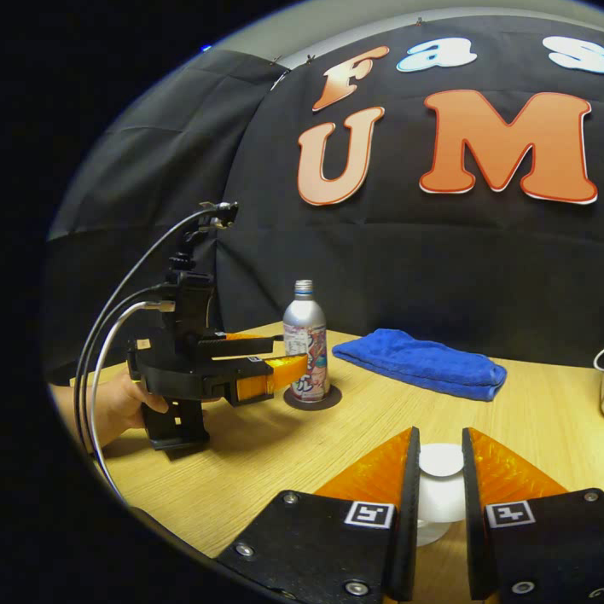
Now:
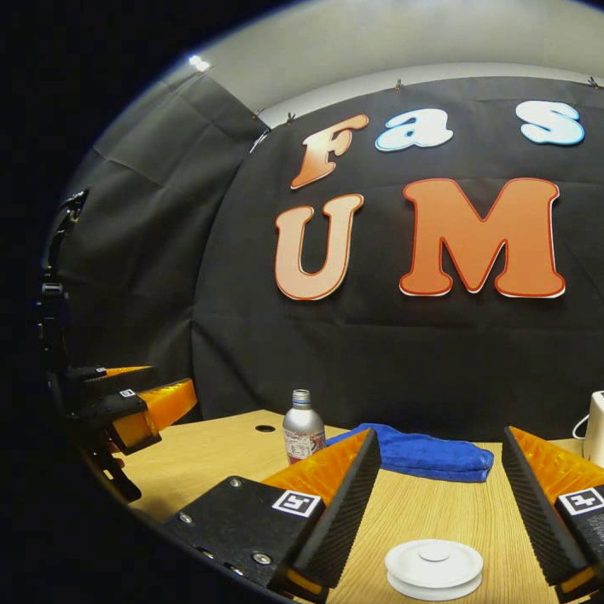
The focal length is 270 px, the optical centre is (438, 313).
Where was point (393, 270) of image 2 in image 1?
[414, 170]
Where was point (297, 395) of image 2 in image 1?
[299, 285]
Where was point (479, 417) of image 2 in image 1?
[497, 328]
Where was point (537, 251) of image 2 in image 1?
[567, 156]
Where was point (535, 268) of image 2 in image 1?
[564, 172]
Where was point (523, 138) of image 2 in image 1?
[551, 63]
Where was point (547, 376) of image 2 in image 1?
[572, 291]
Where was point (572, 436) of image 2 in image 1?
[592, 365]
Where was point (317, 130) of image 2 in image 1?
[338, 63]
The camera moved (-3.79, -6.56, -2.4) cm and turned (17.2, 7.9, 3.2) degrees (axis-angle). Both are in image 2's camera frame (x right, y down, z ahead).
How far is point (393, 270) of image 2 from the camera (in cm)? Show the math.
In image 1: (414, 170)
Lens distortion: too large to triangulate
Depth by eye ≈ 57.7 cm
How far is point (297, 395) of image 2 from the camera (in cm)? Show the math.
In image 1: (299, 285)
Lens distortion: too large to triangulate
Depth by eye ≈ 32.6 cm
